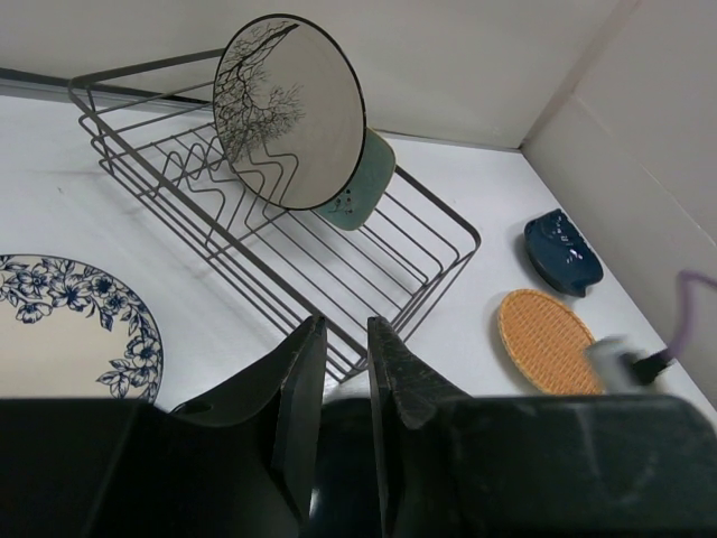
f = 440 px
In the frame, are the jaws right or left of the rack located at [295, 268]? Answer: right
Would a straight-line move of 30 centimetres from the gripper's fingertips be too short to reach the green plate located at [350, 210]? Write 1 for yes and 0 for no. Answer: 1
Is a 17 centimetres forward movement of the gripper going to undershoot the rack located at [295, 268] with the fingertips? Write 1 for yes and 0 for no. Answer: 1
